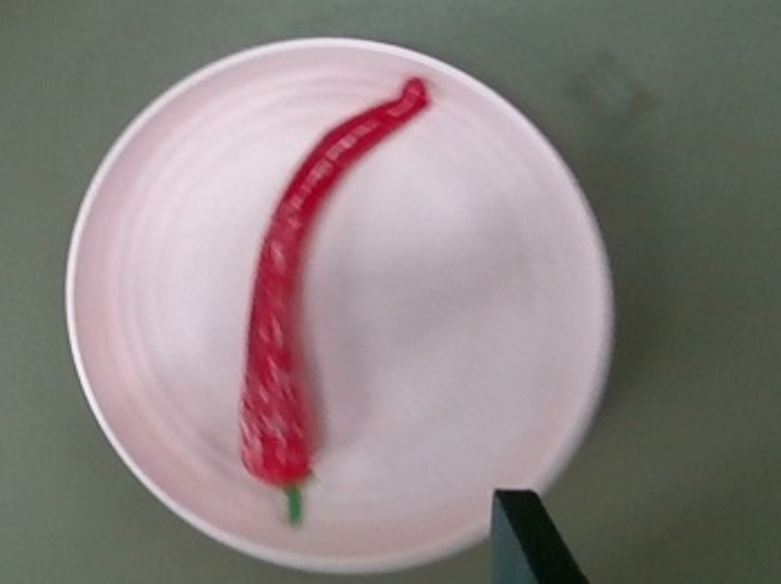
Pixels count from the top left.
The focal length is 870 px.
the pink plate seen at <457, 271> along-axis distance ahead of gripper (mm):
165
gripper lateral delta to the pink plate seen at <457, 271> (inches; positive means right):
+2.8
